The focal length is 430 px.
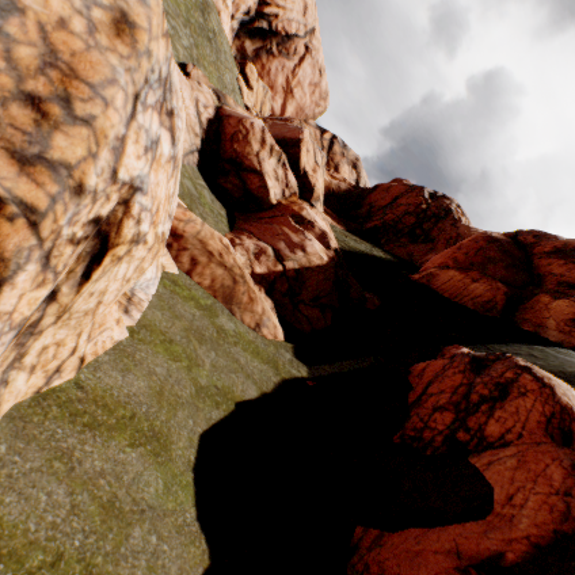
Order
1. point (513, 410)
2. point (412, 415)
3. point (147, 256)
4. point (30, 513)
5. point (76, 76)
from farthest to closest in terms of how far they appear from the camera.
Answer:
point (412, 415)
point (513, 410)
point (147, 256)
point (30, 513)
point (76, 76)

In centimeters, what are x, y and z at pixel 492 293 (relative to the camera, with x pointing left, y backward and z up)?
(-1307, -2670, -35)

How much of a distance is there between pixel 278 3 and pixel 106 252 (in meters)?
65.0

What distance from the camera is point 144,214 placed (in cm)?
767

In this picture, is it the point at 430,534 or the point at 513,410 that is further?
the point at 513,410

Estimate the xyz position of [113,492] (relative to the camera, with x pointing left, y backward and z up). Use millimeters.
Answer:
(3071, -8051, -3649)

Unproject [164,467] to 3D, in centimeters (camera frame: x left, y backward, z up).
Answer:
(250, -927, -370)

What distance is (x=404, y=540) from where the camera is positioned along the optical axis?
10.4 metres

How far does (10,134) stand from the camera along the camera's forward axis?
4898 mm

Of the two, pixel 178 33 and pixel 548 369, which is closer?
pixel 548 369

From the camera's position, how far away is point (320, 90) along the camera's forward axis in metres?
74.9

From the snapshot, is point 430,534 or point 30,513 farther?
point 430,534

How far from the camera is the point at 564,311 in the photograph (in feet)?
74.9

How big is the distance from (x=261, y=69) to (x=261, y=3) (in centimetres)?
953

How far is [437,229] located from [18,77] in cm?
4699

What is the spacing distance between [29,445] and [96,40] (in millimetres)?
6357

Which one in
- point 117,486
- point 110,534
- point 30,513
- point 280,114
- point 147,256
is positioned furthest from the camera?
point 280,114

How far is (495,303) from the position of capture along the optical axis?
26480 millimetres

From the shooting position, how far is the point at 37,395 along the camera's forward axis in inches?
325

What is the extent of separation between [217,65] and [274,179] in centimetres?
1852

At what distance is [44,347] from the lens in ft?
24.5

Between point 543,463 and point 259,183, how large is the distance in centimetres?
1945

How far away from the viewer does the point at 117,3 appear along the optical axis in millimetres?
5808
